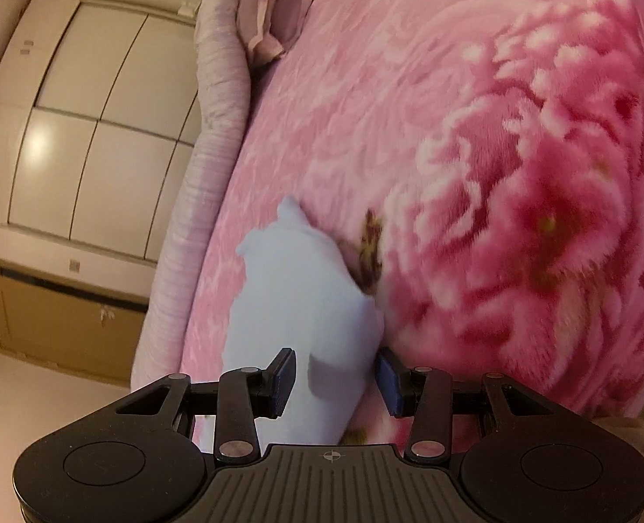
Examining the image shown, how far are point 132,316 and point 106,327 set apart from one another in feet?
0.809

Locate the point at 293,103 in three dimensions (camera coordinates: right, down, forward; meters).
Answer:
(-0.047, -0.250, 0.469)

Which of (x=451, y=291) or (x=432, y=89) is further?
(x=432, y=89)

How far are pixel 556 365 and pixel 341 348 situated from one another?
3.47 inches

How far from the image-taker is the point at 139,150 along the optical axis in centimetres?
183.4

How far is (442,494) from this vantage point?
4.2cm

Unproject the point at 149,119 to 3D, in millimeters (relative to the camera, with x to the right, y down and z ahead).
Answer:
(-1151, -950, 1795)

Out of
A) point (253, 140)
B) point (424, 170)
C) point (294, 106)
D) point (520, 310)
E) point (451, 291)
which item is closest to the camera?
point (520, 310)

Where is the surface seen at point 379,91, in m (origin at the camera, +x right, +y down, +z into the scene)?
(0.044, -0.134, 0.228)

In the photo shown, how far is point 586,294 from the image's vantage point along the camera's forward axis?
83mm

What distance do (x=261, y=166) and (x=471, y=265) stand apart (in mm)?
469

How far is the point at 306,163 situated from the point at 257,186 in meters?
0.211

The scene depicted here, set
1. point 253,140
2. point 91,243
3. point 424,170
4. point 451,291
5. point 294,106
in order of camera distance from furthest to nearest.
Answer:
point 91,243, point 253,140, point 294,106, point 424,170, point 451,291

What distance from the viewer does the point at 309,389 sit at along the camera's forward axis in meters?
0.144

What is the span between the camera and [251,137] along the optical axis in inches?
28.39

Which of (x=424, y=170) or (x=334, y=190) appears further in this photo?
(x=334, y=190)

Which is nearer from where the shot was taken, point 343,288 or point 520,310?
point 520,310

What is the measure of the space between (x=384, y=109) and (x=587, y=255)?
174 millimetres

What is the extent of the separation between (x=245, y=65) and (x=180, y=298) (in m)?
0.673

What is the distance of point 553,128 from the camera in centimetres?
9.7

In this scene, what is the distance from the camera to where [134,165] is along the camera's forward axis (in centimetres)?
184.9

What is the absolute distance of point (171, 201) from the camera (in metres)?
2.028

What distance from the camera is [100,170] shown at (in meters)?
1.750
